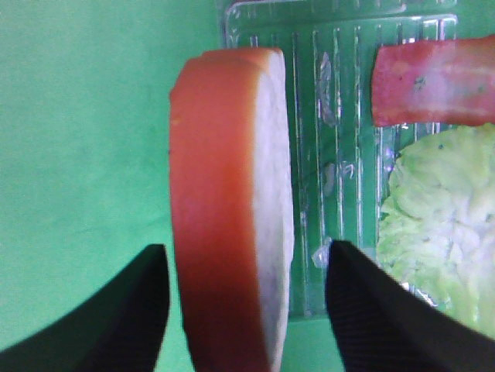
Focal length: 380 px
Relative to my fingers, the bacon strip is on my right.
To be in line with the slice, the fingertips should slide 3 mm left.
Along where the gripper points, the separation between its tips and the bacon strip is 109 mm.
